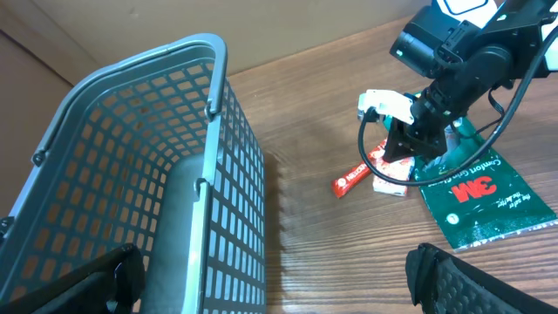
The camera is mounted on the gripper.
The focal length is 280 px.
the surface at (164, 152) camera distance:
24.9 inches
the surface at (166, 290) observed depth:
20.4 inches
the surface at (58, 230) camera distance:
15.8 inches
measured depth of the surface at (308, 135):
24.0 inches
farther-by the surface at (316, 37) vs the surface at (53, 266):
13.3 inches
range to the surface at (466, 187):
17.2 inches
